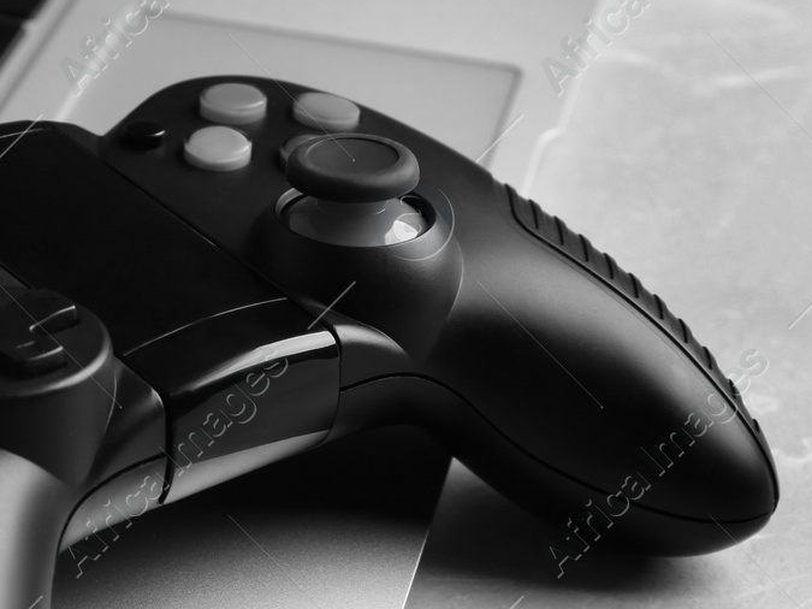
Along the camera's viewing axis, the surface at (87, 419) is 13.4 inches out.
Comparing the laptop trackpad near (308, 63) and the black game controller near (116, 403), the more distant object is the laptop trackpad.
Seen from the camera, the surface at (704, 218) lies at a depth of 18.6 inches.
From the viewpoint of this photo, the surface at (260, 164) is 15.0 inches away.
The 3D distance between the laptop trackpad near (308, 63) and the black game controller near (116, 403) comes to 6.3 inches.
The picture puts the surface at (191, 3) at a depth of 19.6 inches.
